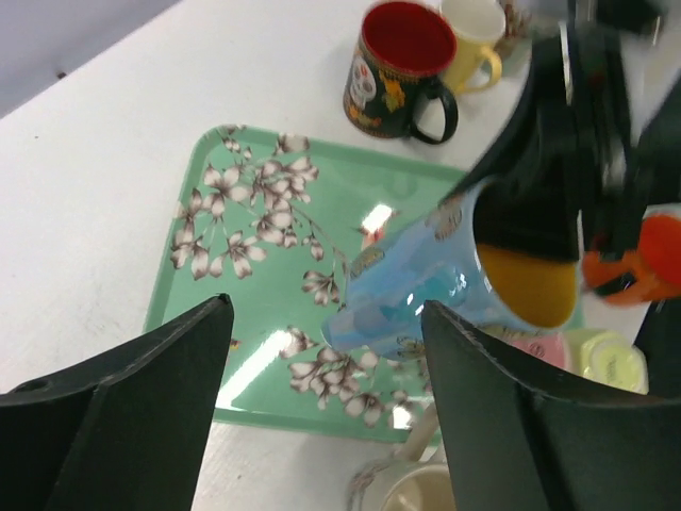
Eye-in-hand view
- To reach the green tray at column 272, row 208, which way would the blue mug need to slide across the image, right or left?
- left
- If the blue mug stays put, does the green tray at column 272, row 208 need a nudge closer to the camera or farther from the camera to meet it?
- closer
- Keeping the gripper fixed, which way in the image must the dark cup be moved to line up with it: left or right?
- left
